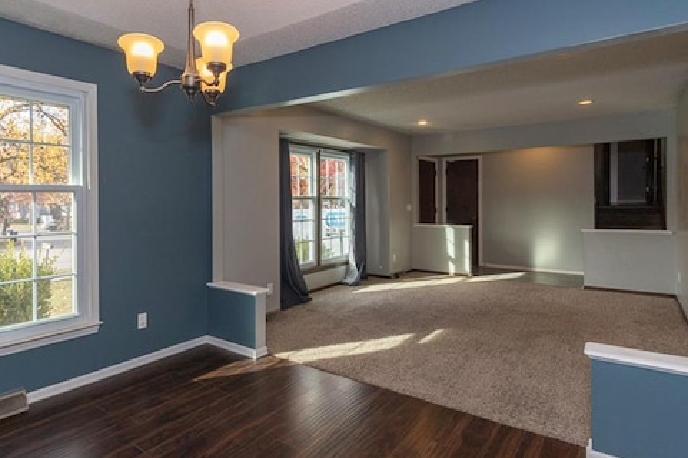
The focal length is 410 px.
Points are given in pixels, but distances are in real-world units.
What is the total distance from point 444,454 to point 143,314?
249 cm

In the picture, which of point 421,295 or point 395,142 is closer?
point 421,295

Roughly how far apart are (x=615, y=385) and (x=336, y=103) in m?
3.96

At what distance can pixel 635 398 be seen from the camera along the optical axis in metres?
2.16

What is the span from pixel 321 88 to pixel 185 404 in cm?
243

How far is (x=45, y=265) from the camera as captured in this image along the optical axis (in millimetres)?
2788

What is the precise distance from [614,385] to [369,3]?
8.03 ft

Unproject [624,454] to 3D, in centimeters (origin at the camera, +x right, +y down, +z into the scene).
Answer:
(138, 111, 220)

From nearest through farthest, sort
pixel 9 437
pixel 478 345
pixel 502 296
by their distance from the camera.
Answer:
pixel 9 437
pixel 478 345
pixel 502 296

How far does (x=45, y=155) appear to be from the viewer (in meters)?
2.73

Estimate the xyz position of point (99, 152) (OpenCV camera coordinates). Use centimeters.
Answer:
(-187, -58, 298)

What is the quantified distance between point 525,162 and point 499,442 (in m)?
6.84

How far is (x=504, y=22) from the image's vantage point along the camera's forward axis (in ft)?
7.78

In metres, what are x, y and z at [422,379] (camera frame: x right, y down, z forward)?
(0.58, 1.14, 3.21)

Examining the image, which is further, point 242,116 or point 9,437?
point 242,116

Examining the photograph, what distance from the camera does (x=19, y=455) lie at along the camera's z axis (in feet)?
6.97

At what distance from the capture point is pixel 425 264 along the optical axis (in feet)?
25.9

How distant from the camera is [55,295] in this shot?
9.38 ft

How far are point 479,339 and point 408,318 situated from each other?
2.94 feet

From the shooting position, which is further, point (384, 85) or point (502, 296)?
point (502, 296)

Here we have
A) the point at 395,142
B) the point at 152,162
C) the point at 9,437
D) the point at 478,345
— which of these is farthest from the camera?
the point at 395,142

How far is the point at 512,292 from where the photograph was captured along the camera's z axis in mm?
6174

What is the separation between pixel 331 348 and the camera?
12.5 ft
